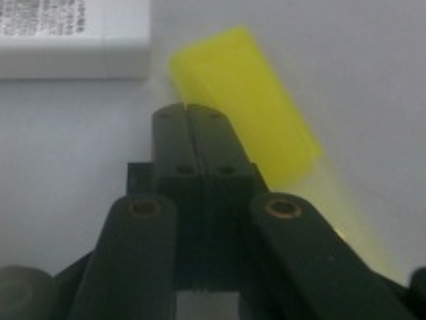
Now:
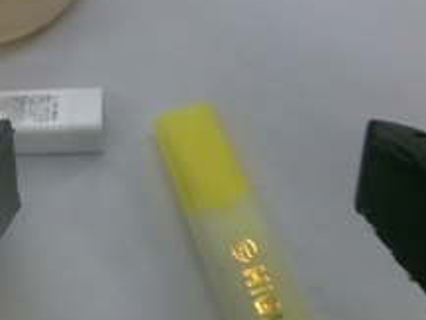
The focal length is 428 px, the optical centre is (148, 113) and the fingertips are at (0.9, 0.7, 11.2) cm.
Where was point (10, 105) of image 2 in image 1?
[16, 8]
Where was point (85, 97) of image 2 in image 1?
out of view
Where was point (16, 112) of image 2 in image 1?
[25, 20]
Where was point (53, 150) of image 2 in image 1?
[78, 74]
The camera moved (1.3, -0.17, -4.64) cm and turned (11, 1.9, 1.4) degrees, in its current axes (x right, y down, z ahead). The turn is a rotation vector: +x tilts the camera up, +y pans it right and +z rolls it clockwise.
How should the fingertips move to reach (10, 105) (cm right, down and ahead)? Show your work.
In image 1: (16, 8)
Lens distortion: small
Corrected for the turn = (16, 8) rotated by (-11, -1.9, -1.4) degrees = (3, 95)
Parallax in y = 95 - 105 = -10 px
Pixels from centre = 95 - 113 = -18 px
Depth = (focal length · move down - pixels from centre · move ahead) / parallax = (428 · (-0.17) - (-18) · (-4.64)) / (-10) = (-72.76 - 83.52) / (-10) = -156.28 / (-10) = 15.6 cm
Right of the camera = (x - centre x) · depth / focal length = (10 - 148) · 15.6 / 428 = -5.0 cm
Down from the camera = (y - centre y) · depth / focal length = (105 - 113) · 15.6 / 428 = -0.3 cm
From the fingertips = (right, down, depth) - fingertips = (-5.0, -0.3, 15.6) - (0.9, 0.7, 11.2) = (-5.9, -1.0, 4.4) cm
If I closed now, would that point be between the fingertips? no
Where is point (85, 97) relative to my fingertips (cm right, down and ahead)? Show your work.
In image 1: out of view, so can't triangulate
Estimated depth ≈ 15.7 cm
Right of the camera = (x - centre x) · depth / focal length = (85 - 148) · 15.7 / 428 = -2.3 cm
Down from the camera = (y - centre y) · depth / focal length = (97 - 113) · 15.7 / 428 = -0.6 cm
From the fingertips = (right, down, depth) - fingertips = (-2.3, -0.6, 15.7) - (0.9, 0.7, 11.2) = (-3.2, -1.3, 4.5) cm
If I closed now, would that point be between the fingertips? no
